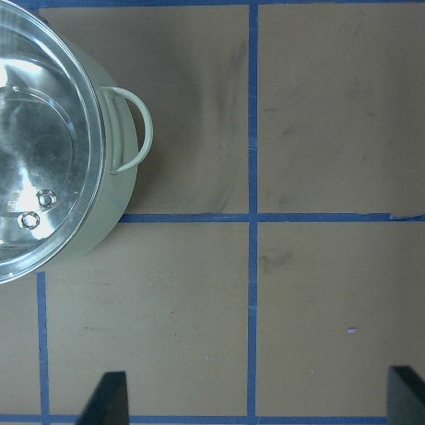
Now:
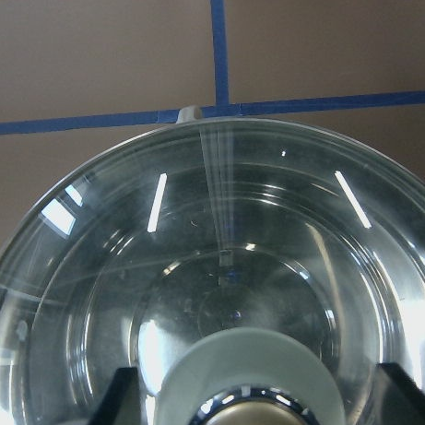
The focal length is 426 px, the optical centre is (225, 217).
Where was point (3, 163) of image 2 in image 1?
out of view
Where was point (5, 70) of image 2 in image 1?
out of view
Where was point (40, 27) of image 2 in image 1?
out of view
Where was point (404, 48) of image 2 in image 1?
out of view
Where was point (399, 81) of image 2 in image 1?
out of view
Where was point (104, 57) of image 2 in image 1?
out of view
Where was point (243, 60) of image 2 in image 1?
out of view
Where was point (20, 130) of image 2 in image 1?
out of view
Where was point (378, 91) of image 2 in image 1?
out of view
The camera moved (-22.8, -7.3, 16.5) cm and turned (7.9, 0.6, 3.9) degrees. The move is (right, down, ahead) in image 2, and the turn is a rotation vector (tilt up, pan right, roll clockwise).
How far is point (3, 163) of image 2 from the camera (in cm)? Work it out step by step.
Match in image 1: out of view, so can't triangulate
Estimated depth: about 32.3 cm
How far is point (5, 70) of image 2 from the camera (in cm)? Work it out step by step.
Match in image 1: out of view, so can't triangulate
Estimated depth: about 32.7 cm
